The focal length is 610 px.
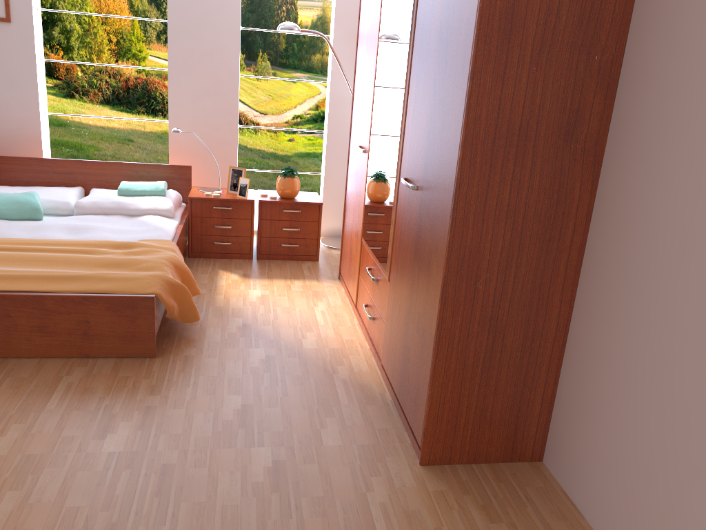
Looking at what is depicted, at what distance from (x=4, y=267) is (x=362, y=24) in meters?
2.23

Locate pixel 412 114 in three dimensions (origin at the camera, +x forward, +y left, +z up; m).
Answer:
(2.38, -0.23, 0.58)

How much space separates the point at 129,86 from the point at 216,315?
4.06 metres

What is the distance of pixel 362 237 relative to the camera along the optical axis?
328 centimetres

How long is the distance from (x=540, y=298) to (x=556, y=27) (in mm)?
837

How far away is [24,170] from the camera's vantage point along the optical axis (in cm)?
427

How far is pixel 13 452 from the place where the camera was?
2.05m

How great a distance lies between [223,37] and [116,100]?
244cm

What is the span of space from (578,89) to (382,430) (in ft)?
4.56

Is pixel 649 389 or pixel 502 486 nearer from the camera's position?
pixel 649 389

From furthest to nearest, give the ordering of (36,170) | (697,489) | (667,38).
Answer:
1. (36,170)
2. (667,38)
3. (697,489)

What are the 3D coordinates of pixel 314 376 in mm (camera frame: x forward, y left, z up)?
(2718, 170, -495)

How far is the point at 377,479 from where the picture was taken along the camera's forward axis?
6.76 feet

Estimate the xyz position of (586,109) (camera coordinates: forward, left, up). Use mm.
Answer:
(1848, -705, 470)

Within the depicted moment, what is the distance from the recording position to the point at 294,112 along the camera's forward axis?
658 centimetres

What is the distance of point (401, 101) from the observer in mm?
2528

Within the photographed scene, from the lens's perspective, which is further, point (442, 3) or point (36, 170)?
point (36, 170)

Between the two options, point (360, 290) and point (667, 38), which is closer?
point (667, 38)

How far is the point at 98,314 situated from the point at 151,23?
4.54 meters

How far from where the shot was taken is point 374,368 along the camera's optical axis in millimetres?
2841

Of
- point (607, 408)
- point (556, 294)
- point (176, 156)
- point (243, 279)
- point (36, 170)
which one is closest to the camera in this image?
point (607, 408)

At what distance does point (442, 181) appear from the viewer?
2.00 meters

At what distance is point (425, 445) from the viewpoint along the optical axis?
2.13 metres
